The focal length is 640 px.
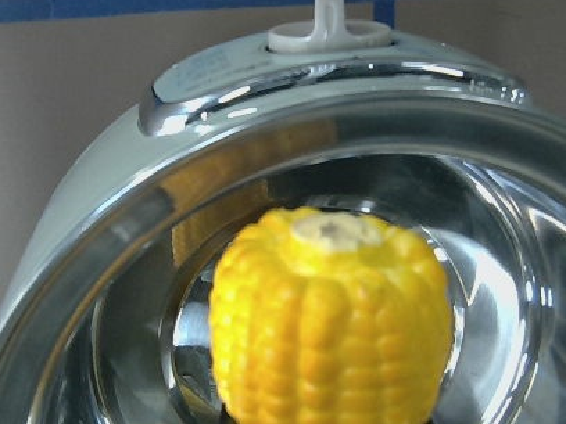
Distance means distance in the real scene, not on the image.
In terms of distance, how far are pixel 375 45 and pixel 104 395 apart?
6.49 inches

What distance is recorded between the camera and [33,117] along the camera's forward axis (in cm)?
27.4

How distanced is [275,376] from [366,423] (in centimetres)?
2.1

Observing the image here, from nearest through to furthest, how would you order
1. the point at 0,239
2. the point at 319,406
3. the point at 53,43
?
the point at 319,406
the point at 53,43
the point at 0,239

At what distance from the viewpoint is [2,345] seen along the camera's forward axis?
0.522 ft

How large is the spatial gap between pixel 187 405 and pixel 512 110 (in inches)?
7.19

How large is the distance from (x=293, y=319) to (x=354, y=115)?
2.47 inches

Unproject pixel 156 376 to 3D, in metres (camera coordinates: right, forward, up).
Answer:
(-0.052, 0.266, -0.068)

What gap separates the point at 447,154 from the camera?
0.176 m

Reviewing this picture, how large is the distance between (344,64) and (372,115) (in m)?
0.019

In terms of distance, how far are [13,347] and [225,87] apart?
0.086 metres

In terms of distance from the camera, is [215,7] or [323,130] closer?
[323,130]

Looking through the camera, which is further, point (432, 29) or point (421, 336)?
point (432, 29)

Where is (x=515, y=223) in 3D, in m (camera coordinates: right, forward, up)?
(0.091, 0.253, -0.005)

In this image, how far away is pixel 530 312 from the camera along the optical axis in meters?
0.270

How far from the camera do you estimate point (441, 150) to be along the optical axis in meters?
0.173

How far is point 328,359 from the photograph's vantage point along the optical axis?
12.1cm

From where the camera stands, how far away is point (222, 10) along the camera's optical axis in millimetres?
273

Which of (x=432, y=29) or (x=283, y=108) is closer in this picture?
(x=283, y=108)

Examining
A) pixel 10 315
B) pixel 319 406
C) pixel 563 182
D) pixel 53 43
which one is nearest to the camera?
pixel 319 406

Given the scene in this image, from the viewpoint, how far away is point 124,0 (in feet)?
0.870

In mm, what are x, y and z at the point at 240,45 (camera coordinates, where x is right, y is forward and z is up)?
(-14, 214, 56)

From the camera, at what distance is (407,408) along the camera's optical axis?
12.9cm
